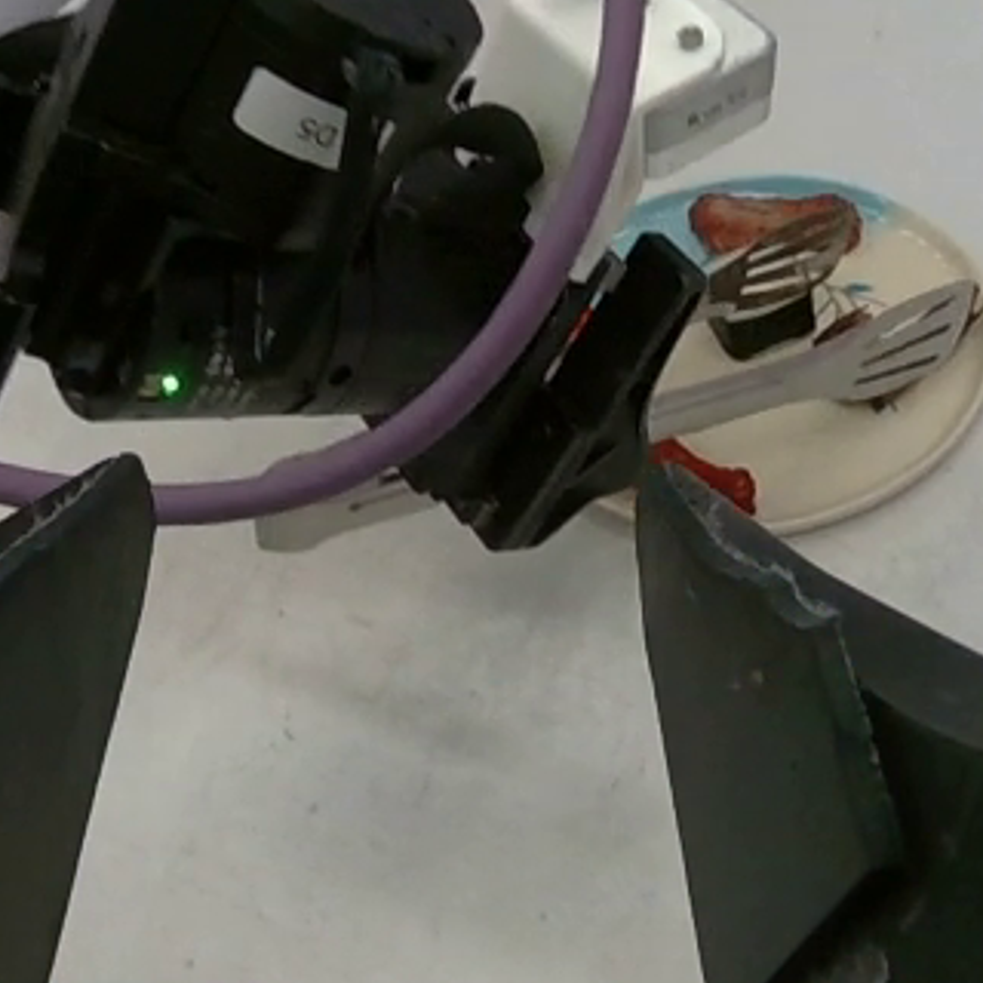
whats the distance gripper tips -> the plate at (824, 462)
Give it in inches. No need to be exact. 14 inches
